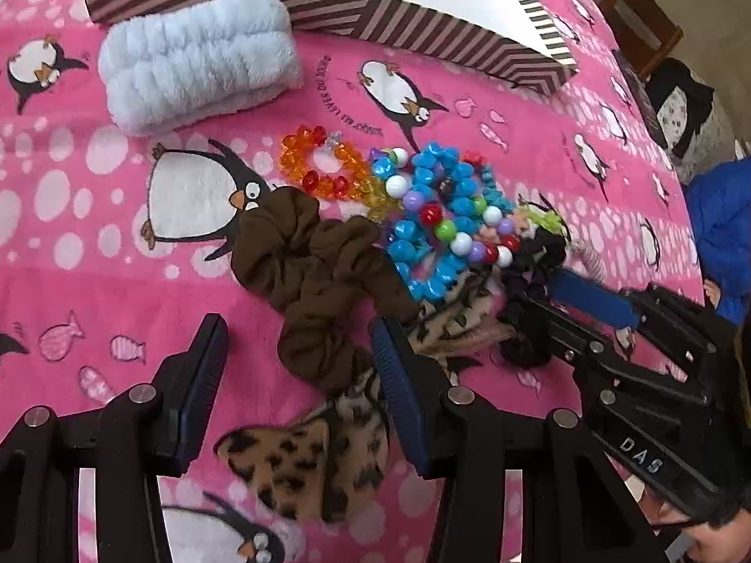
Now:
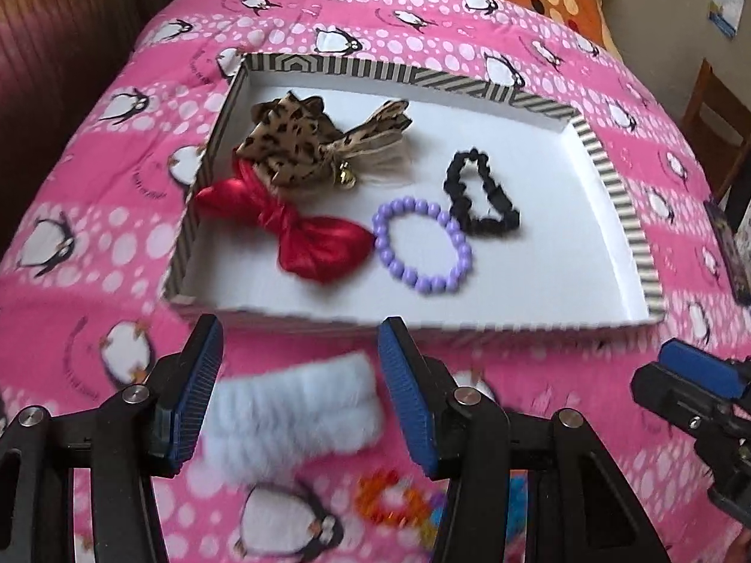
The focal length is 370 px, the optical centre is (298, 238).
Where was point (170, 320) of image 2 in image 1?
[83, 26]
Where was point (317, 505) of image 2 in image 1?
[238, 166]
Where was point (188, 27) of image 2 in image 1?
out of view
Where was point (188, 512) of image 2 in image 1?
[85, 198]
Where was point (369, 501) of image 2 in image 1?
[296, 161]
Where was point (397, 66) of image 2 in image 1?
out of view
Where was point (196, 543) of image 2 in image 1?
[94, 238]
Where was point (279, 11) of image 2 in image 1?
out of view
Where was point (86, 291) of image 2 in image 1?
out of view
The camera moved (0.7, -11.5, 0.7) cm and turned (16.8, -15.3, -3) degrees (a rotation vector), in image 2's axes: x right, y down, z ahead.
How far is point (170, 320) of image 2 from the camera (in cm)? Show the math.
Same point in image 1: (83, 26)
Lens distortion: too large to triangulate
Depth ≈ 19.7 cm
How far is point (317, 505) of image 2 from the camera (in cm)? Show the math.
Same point in image 1: (238, 166)
Lens distortion: too large to triangulate
Depth ≈ 14.6 cm
